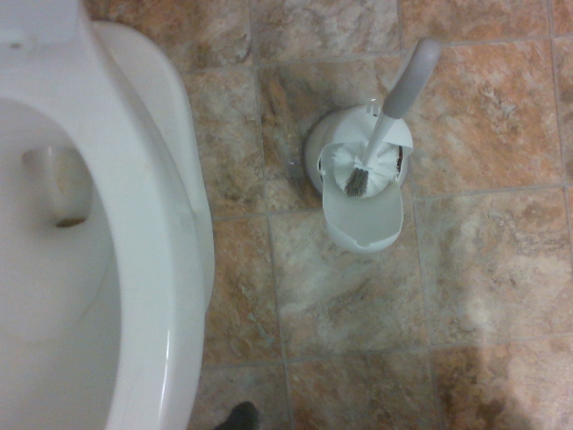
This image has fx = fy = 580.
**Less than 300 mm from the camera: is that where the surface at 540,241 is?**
No.

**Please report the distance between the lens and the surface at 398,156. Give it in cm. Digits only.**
67

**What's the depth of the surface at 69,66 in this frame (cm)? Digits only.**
41

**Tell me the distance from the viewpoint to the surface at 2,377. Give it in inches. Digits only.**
22

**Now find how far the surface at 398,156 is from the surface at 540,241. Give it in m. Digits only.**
0.24

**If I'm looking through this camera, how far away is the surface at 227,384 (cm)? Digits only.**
77

